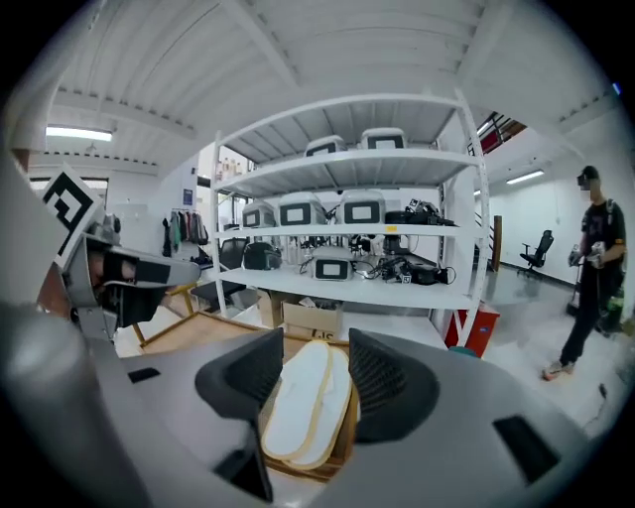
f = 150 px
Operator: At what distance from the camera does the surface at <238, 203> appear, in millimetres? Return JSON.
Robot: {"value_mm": 5475}
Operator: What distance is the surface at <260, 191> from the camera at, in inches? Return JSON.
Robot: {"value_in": 54.8}
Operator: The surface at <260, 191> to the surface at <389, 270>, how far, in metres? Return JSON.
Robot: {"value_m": 1.391}
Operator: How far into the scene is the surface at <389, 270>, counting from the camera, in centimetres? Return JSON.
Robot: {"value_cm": 107.5}
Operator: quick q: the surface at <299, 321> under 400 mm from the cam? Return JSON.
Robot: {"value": false}
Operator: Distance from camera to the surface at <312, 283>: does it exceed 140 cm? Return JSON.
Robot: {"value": false}
